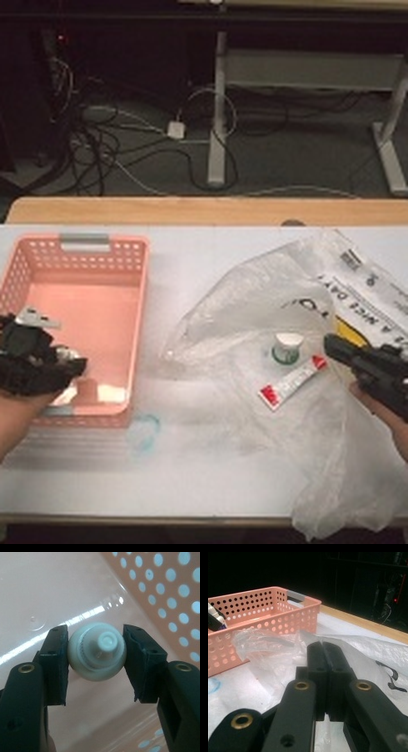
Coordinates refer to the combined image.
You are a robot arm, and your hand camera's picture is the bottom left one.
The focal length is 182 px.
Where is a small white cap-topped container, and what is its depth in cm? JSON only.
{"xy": [97, 650], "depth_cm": 8.9}
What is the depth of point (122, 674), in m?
0.160
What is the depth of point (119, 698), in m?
0.154
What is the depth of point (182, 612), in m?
0.136
